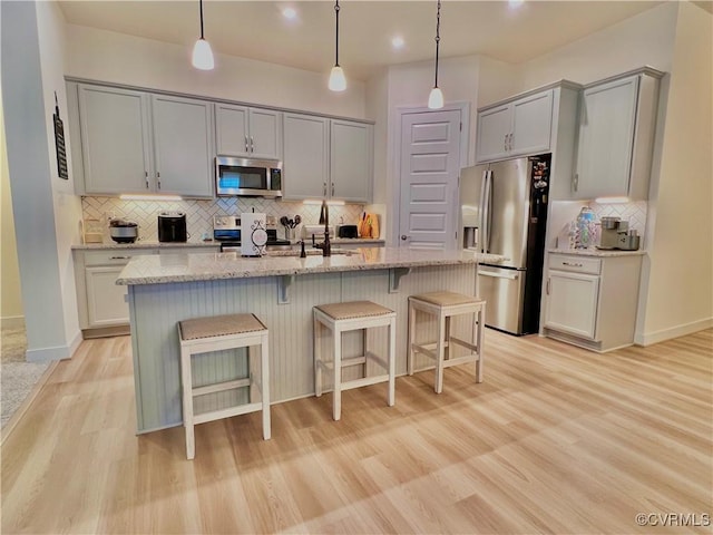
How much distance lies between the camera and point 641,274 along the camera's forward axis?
3541 mm

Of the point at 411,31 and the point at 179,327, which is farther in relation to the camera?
the point at 411,31

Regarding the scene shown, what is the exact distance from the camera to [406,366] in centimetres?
290

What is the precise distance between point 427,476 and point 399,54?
4228mm

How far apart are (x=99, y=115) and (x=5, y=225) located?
5.56 feet

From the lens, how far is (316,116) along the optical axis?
4625 mm

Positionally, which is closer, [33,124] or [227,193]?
[33,124]

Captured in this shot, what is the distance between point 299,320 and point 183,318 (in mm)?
685

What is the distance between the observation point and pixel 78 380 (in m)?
2.75

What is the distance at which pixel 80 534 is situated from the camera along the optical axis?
141 centimetres

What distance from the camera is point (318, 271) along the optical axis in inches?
82.3

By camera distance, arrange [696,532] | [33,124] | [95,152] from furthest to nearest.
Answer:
1. [95,152]
2. [33,124]
3. [696,532]

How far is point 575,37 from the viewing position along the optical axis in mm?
3930

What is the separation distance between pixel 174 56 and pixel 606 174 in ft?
15.1

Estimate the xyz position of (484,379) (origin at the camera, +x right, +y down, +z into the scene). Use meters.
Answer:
(0.95, 0.83, 2.79)

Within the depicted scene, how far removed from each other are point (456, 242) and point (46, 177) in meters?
3.95

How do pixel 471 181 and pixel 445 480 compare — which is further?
pixel 471 181

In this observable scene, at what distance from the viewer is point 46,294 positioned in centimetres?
307

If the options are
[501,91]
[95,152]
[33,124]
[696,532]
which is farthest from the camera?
[501,91]

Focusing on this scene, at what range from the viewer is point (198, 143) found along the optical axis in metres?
4.08

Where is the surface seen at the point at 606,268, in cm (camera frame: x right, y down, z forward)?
(219, 0, 329)

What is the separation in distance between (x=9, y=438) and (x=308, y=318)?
1705 mm

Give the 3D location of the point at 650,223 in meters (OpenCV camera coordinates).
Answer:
(2.68, -0.40, 3.44)
